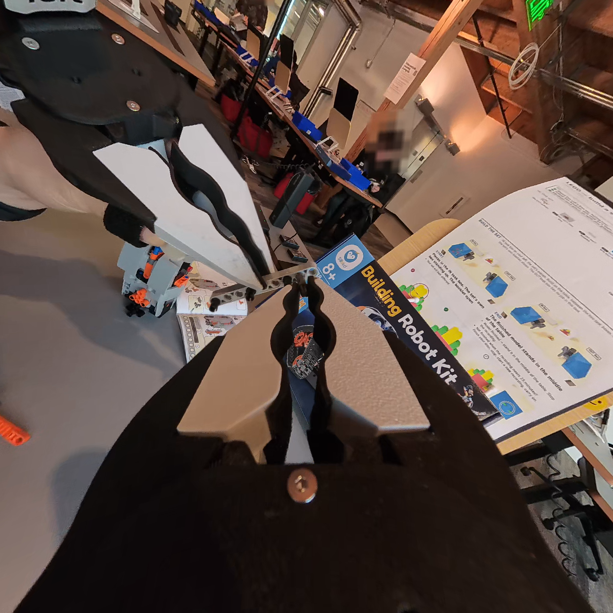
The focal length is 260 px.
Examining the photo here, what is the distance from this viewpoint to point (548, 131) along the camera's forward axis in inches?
180.73

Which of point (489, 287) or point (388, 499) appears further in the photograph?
point (489, 287)

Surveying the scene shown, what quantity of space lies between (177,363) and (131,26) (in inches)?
62.28

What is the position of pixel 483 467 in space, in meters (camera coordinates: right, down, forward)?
(0.039, 0.035, 0.056)

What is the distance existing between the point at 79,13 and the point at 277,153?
4.61 m

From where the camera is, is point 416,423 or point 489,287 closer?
point 416,423

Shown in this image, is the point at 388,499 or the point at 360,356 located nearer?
the point at 388,499

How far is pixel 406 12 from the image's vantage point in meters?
4.83

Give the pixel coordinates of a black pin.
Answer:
(302,280)

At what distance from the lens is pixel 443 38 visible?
104.35 inches

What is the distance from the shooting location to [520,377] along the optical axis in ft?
1.15

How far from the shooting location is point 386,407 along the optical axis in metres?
0.07

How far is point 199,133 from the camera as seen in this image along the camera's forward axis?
152 millimetres

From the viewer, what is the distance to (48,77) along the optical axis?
0.384ft

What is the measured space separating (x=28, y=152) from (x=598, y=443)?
6.660 feet

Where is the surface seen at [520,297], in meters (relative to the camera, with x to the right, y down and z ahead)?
(0.307, -0.013, 0.368)

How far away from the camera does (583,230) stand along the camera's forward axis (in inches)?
14.76

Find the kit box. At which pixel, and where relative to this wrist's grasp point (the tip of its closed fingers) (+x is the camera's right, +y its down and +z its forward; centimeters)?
(397, 318), offset (13.2, 3.1, 21.2)

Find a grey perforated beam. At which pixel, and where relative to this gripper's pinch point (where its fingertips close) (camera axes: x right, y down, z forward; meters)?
[262, 286], offset (-0.025, 0.001, 0.003)

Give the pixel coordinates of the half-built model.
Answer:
(148, 281)

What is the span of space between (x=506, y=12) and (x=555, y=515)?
567.9cm
